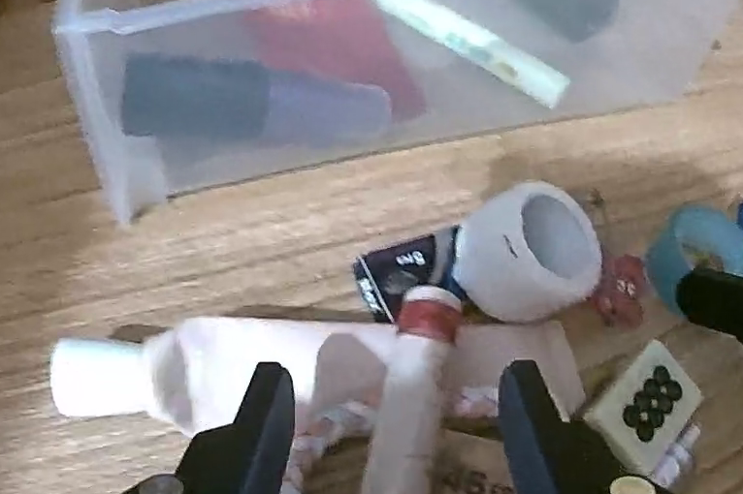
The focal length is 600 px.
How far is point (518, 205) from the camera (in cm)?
16.3
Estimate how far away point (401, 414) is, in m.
0.130
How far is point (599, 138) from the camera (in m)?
0.238
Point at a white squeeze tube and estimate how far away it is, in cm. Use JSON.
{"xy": [396, 482], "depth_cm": 11.9}
